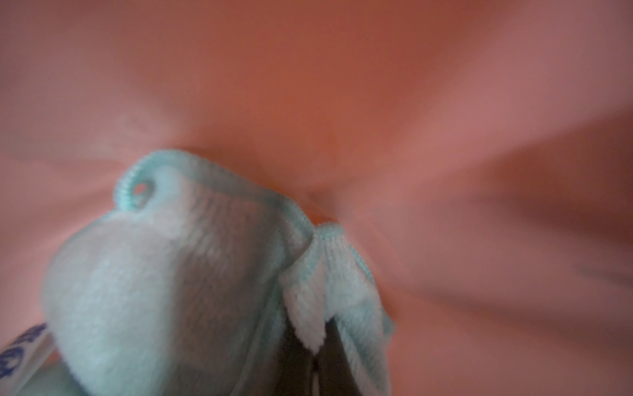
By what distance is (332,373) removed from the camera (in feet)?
0.204

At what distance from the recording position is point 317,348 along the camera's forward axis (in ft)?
0.241

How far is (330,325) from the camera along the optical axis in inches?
3.10

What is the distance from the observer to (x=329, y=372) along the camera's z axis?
0.062 m

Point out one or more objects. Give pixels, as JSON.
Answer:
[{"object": "mint cloth", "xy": [154, 292]}]

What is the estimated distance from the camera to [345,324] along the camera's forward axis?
8.5cm

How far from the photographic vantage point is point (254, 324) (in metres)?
0.089

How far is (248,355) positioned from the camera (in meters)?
0.085
